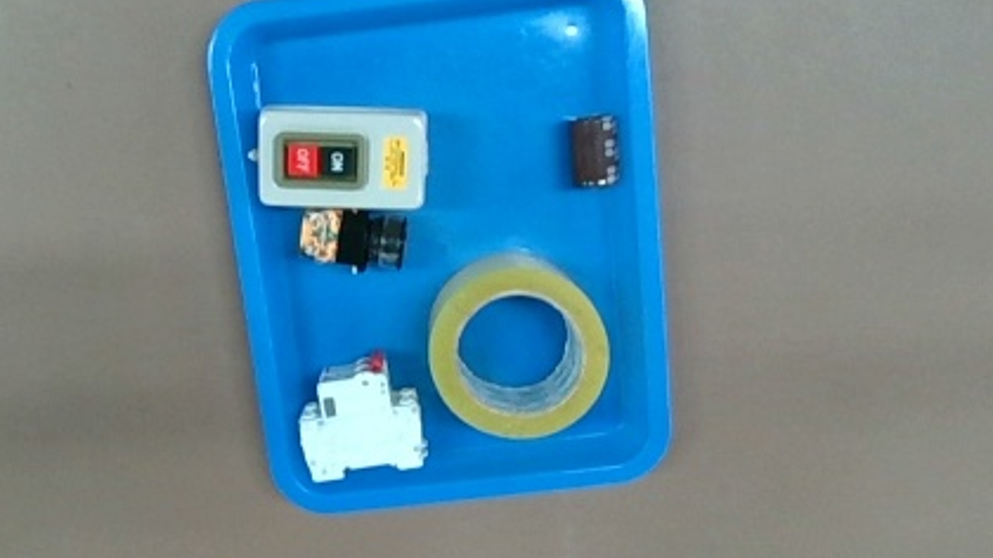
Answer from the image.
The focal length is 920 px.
[INFO] the yellow tape roll_width (cm): 11.0
[INFO] line length the blue tray at pixel column 514, row 50 to the yellow tape roll at pixel column 540, row 410 (cm): 22.5
